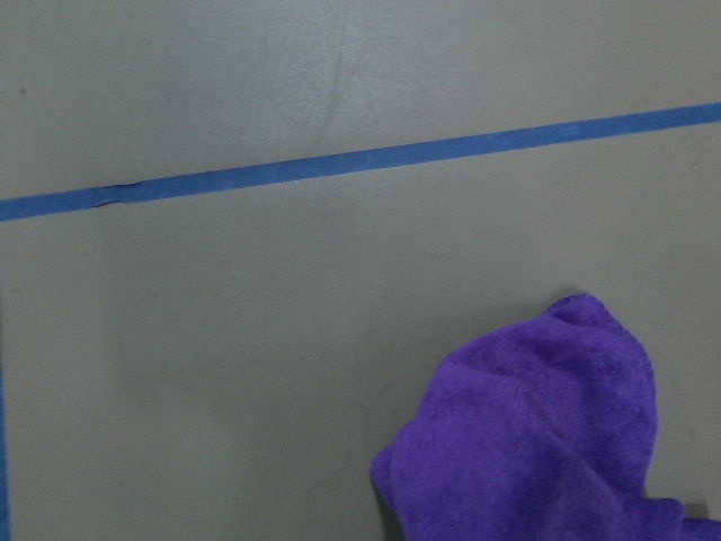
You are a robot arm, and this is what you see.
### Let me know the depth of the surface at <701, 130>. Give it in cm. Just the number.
26.4

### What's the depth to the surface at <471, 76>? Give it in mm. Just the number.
261

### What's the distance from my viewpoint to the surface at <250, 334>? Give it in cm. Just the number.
23.8

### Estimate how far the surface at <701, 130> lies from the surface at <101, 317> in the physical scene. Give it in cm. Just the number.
30.5

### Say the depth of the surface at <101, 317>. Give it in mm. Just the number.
235

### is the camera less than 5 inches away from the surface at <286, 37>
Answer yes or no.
no

